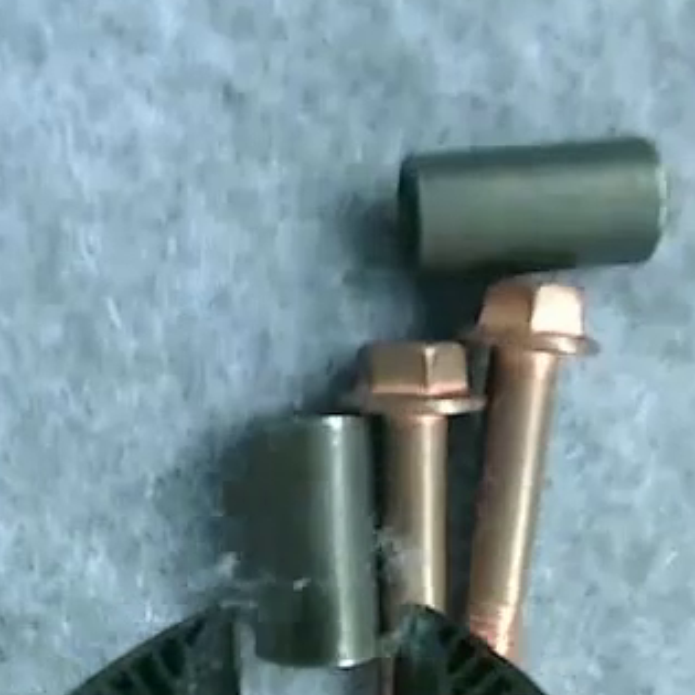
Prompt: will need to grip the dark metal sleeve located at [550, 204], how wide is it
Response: 16mm

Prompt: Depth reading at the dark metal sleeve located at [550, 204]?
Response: 134mm

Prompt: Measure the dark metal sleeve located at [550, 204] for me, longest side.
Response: 36mm

